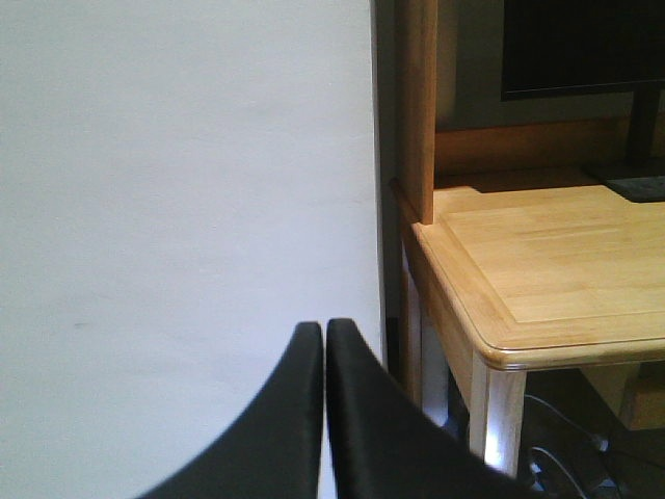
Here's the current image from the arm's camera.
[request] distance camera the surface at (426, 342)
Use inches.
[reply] 34.2
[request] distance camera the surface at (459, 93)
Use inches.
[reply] 38.3
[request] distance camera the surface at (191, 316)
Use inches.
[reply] 32.2
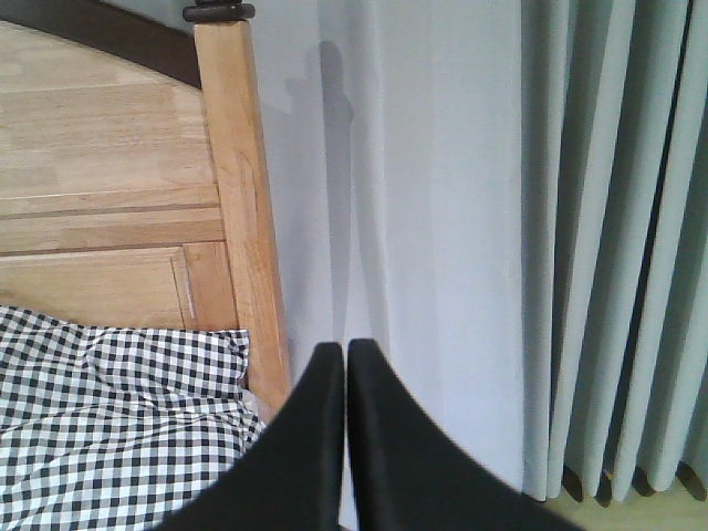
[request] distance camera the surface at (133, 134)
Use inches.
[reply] 29.3
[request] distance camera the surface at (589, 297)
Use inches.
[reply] 40.6
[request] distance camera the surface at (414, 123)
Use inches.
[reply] 33.0
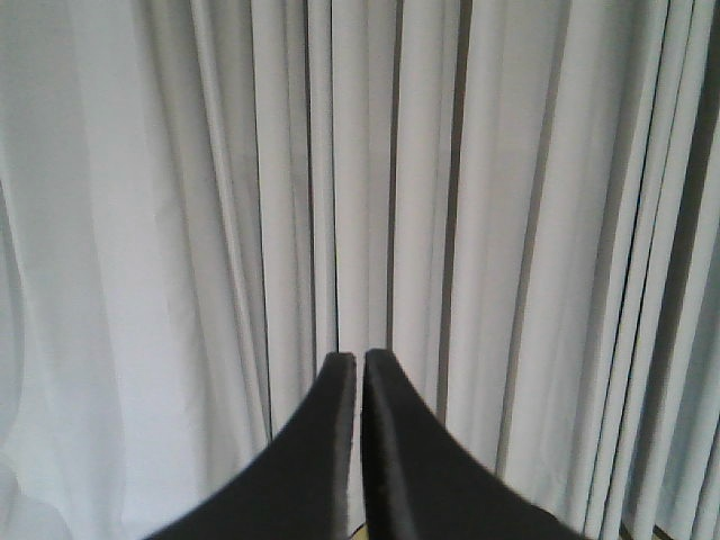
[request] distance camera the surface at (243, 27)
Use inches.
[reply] 36.0
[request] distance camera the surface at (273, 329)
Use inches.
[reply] 41.8
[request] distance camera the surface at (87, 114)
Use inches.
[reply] 34.4
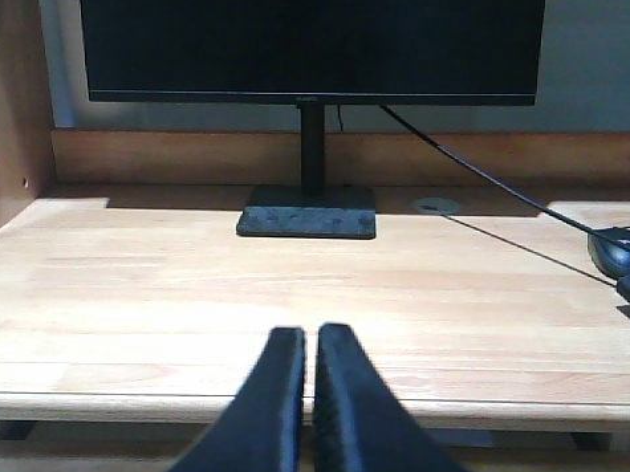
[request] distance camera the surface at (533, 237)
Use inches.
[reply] 31.6
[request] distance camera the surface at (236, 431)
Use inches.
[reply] 3.3
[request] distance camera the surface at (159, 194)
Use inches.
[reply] 37.0
